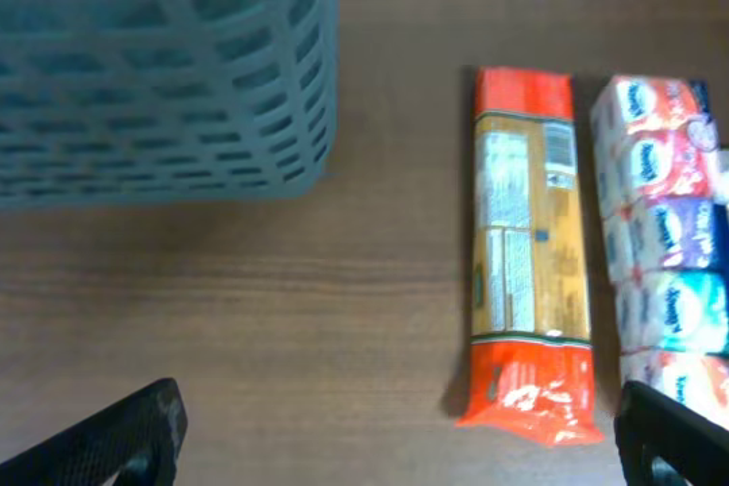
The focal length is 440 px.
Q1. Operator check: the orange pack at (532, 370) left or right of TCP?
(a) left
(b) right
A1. b

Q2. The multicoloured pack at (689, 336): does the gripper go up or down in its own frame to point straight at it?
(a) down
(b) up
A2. a

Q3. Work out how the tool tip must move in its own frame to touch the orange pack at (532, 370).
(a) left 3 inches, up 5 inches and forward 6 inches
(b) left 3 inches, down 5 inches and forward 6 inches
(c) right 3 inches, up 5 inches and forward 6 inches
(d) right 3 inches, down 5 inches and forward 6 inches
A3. d

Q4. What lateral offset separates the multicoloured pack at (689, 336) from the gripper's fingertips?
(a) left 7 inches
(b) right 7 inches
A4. b

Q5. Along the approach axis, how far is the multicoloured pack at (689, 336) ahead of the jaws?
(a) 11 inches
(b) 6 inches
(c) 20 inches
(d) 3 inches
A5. b

